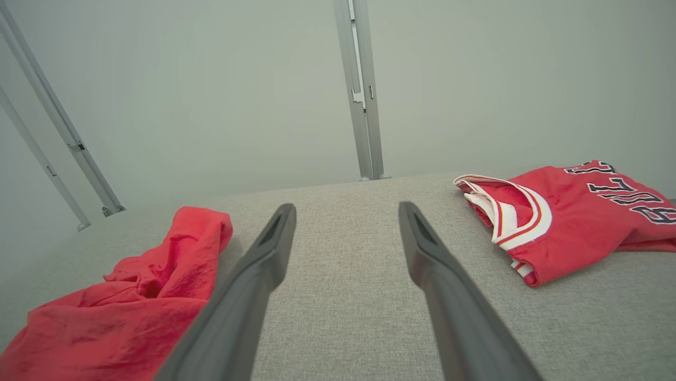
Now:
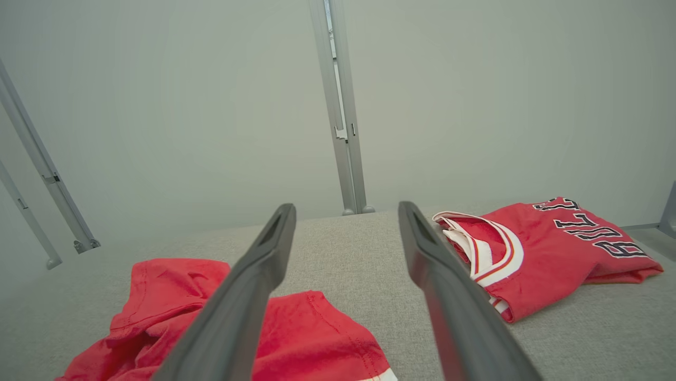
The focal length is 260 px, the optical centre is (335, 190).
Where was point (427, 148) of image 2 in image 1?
[450, 112]
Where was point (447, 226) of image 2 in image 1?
[469, 190]
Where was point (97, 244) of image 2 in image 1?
[123, 209]
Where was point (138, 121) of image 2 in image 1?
[153, 88]
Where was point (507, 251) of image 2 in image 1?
[534, 214]
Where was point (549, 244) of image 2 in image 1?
[581, 208]
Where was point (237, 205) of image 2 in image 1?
[254, 172]
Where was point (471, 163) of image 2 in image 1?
[497, 128]
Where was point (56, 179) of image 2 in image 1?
[81, 147]
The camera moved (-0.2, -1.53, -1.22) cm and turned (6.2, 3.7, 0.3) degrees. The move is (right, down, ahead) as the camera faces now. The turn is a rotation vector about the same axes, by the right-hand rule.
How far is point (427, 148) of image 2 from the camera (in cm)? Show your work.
Match in image 1: (450, 112)
Lens distortion: small
Corrected for the turn = (450, 112) rotated by (-6.2, -3.7, -0.3) degrees = (428, 143)
Parallax in y = 143 − 148 = -5 px, too small to triangulate
Depth ≈ 74.1 cm
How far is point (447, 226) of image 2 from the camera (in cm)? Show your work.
Match in image 1: (469, 190)
Lens distortion: small
Corrected for the turn = (469, 190) rotated by (-6.2, -3.7, -0.3) degrees = (449, 217)
Parallax in y = 217 − 226 = -9 px, too small to triangulate
Depth ≈ 38.9 cm
